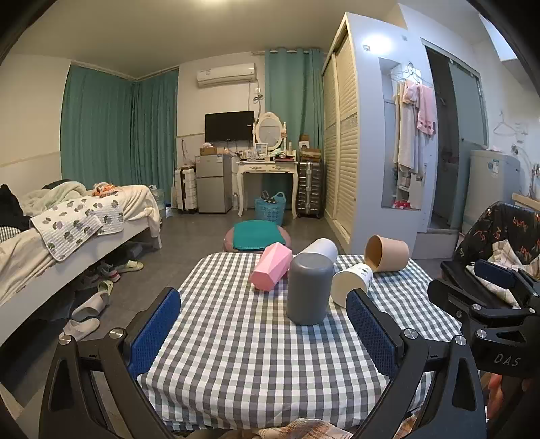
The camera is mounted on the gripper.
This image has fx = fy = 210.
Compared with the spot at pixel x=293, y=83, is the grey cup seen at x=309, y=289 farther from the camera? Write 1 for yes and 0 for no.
0
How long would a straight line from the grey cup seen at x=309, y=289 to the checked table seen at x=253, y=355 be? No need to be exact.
12 centimeters
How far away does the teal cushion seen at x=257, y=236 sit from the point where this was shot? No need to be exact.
78 centimeters
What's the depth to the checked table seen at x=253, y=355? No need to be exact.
25 centimeters
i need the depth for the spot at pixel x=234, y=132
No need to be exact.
269 centimeters
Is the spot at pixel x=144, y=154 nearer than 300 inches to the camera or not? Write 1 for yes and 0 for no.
1
